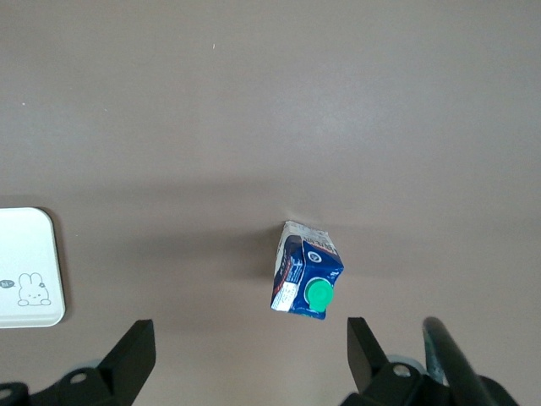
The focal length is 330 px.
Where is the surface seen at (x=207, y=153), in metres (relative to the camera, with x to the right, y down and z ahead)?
(-0.109, -0.085, 0.548)

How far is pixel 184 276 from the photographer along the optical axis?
0.589 metres

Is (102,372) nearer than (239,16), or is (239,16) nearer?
(102,372)

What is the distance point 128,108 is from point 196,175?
0.156 meters

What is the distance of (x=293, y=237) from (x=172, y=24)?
1.257ft

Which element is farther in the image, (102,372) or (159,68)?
(159,68)

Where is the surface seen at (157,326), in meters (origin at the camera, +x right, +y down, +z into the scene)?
(-0.215, 0.227, 0.608)

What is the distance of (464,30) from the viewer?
50.5 centimetres

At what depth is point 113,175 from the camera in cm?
55.7

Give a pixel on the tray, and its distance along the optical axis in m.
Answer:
(25, 266), 0.580 m

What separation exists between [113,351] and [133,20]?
546 millimetres

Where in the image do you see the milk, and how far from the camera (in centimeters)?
(305, 281), 37.8 centimeters

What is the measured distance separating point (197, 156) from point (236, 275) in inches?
8.62

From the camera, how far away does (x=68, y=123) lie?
0.542 meters

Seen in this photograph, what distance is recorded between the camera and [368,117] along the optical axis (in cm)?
53.2

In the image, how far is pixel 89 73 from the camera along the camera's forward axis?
527mm

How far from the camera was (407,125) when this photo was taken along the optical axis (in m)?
0.533

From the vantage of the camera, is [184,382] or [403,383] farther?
[184,382]

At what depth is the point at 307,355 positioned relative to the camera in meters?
0.614
